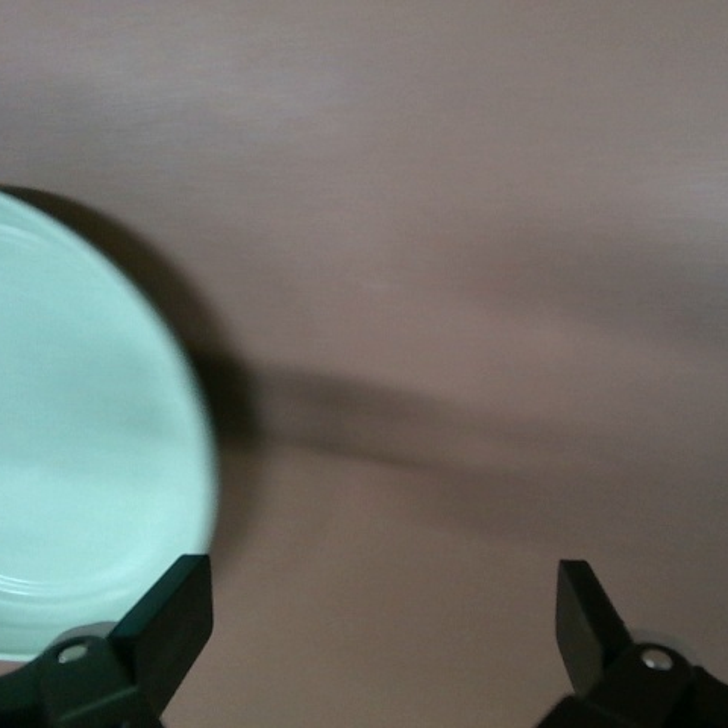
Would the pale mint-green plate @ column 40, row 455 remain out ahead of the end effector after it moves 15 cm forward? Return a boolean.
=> false
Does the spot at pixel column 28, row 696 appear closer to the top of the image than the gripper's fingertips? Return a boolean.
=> False.
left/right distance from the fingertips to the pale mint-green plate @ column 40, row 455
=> It comes to 5.9 in to the left.
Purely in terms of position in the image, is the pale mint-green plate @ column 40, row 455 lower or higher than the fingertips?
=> The pale mint-green plate @ column 40, row 455 is higher in the image.
